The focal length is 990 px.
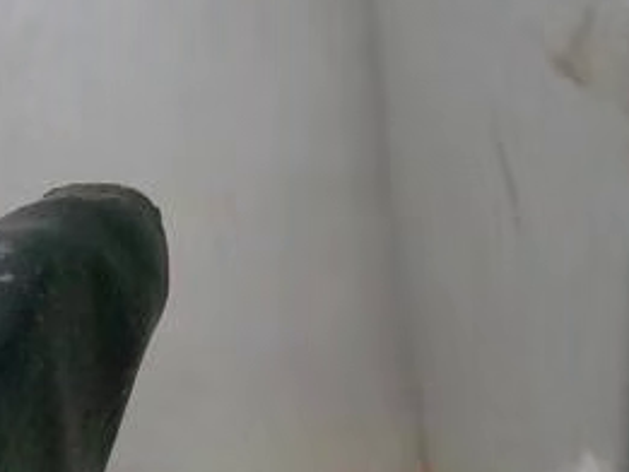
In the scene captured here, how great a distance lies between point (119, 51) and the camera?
0.642 metres

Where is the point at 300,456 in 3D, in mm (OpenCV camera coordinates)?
(-12, 191, 867)

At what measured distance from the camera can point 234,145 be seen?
2.249 feet

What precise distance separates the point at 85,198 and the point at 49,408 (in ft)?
0.089

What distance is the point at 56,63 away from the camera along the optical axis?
2.122 ft

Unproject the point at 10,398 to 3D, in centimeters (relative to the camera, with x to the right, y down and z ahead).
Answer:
(-2.0, 1.1, 6.7)

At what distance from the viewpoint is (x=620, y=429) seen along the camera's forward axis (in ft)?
0.740

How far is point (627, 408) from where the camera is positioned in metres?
0.218

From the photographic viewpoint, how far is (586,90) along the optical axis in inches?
8.04

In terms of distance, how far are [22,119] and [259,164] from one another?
0.161m

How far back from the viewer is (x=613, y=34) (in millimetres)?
182

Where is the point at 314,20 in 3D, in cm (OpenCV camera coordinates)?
(0.0, -13.9, 63.1)

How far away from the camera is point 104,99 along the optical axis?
663 mm

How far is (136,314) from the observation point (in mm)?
97
